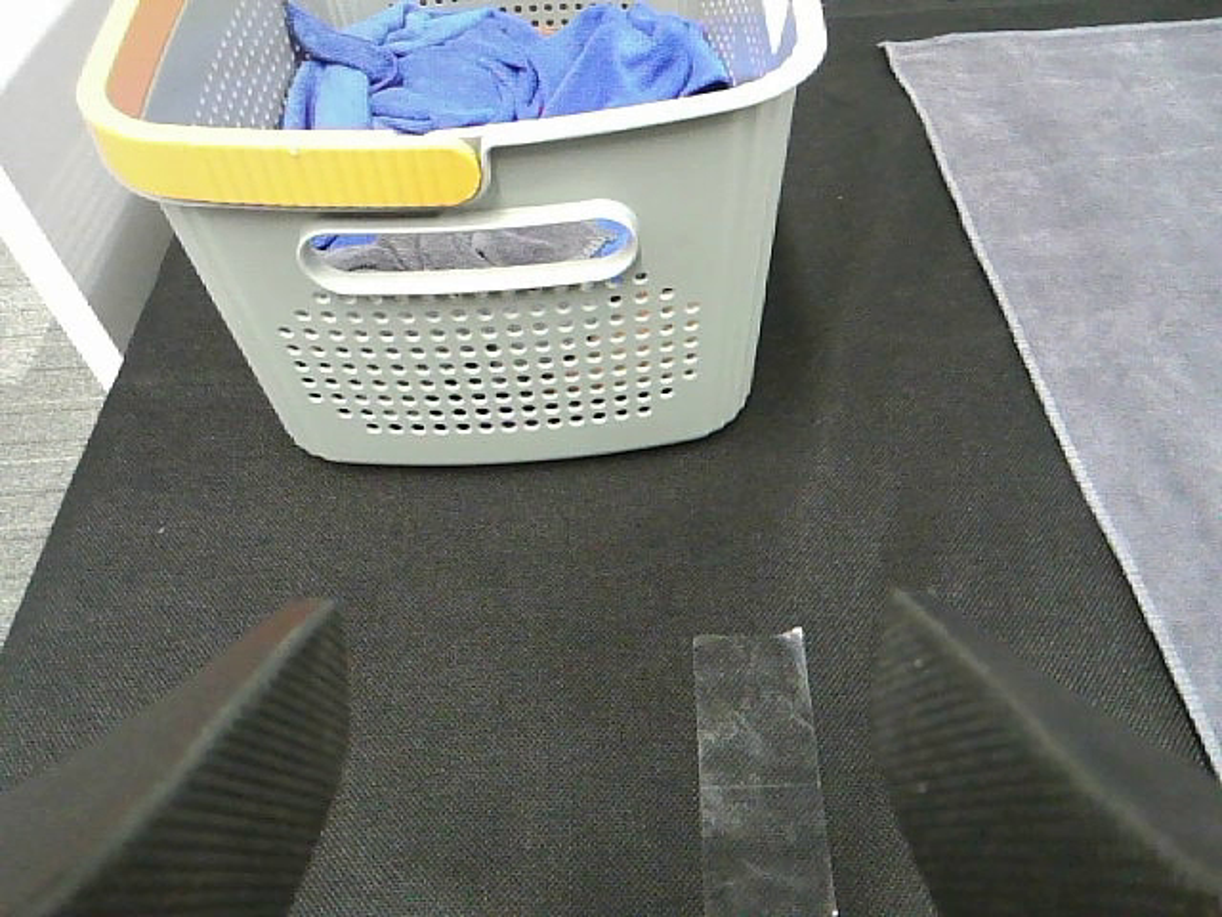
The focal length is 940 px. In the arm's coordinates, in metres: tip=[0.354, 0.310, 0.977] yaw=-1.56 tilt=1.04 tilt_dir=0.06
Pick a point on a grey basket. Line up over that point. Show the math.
Grey basket: at (497, 363)
Spot straight below the gripper: below the picture
Error right in the picture ≈ -0.054 m
Error up in the picture ≈ 0.213 m
Picture right, in the arm's axes = (cos(yaw), sin(yaw)) = (cos(-1.56), sin(-1.56)) = (0.011, -1.000)
Picture up, in the arm's axes = (-sin(yaw), cos(yaw)) = (1.000, 0.011)
Move = error right · picture right + error up · picture up = -0.054 · (0.011, -1.000) + 0.213 · (1.000, 0.011) = (0.212, 0.056) m
New position = tip + move = (0.354, 0.310) + (0.212, 0.056) = (0.566, 0.366) m
Distance to move = √(0.212² + 0.056²) = 0.219 m
Lined up already (within 0.02 m)? 0.219 ≥ 0.02, so no
